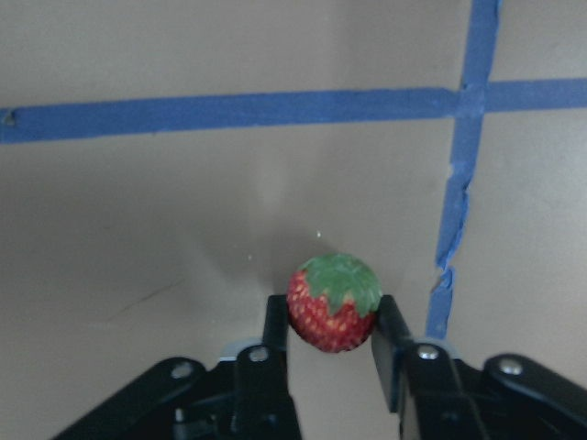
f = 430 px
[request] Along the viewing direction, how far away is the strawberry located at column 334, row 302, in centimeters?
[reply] Maybe 13.7 centimeters.
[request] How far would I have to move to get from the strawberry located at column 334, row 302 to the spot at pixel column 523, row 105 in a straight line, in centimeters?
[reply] roughly 9.0 centimeters
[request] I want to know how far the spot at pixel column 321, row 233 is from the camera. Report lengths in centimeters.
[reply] About 15.0 centimeters.
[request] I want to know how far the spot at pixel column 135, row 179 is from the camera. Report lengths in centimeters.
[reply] I'd say 13.2 centimeters.
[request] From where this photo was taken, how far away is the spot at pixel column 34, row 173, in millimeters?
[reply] The spot at pixel column 34, row 173 sits about 127 millimeters away.
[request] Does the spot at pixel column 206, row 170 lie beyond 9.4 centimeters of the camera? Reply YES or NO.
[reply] YES.
